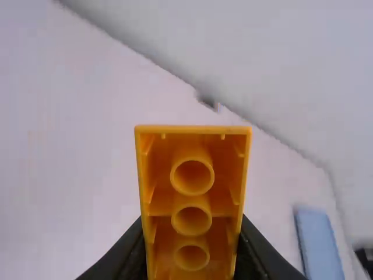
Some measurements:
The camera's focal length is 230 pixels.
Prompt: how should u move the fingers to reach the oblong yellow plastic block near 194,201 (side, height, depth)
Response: Right: 0 mm / up: 24 mm / back: 13 mm

